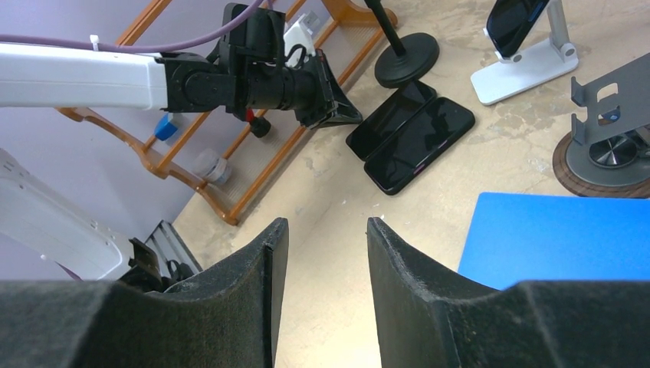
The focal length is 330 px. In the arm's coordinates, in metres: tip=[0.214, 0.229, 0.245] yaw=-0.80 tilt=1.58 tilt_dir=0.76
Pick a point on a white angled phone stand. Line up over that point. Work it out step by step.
White angled phone stand: pixel (547, 60)
Going straight down, the gripper lands at: (474, 342)
Error right in the image ~ 0.171 m
Error up in the image ~ 0.288 m
Image right, in the arm's axes = (cos(yaw), sin(yaw)) = (cos(-0.80), sin(-0.80)) = (0.697, -0.717)
Image up, in the arm's axes = (-sin(yaw), cos(yaw)) = (0.717, 0.697)
Move = error right * image right + error up * image up = 0.171 * (0.697, -0.717) + 0.288 * (0.717, 0.697) = (0.326, 0.078) m
New position = tip + move = (0.214, 0.229) + (0.326, 0.078) = (0.540, 0.307) m
Distance to move = sqrt(0.326**2 + 0.078**2) = 0.335 m
Lined up before moving (within 0.02 m)? 0.335 >= 0.02, so no
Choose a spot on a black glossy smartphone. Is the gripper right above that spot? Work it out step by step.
Black glossy smartphone: pixel (513, 17)
Going straight down, the gripper lands at: (474, 342)
Error right in the image ~ 0.146 m
Error up in the image ~ 0.281 m
Image right, in the arm's axes = (cos(yaw), sin(yaw)) = (cos(-0.80), sin(-0.80)) = (0.697, -0.717)
Image up, in the arm's axes = (-sin(yaw), cos(yaw)) = (0.717, 0.697)
Move = error right * image right + error up * image up = 0.146 * (0.697, -0.717) + 0.281 * (0.717, 0.697) = (0.303, 0.091) m
New position = tip + move = (0.214, 0.229) + (0.303, 0.091) = (0.517, 0.320) m
Distance to move = sqrt(0.303**2 + 0.091**2) = 0.316 m
Lined up (within 0.02 m)? 0.316 >= 0.02, so no
